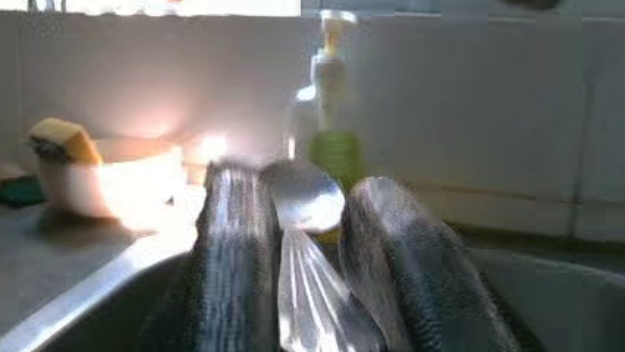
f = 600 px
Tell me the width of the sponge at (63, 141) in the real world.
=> 3.5cm wide.
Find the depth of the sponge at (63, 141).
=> I'd say 51.0cm.
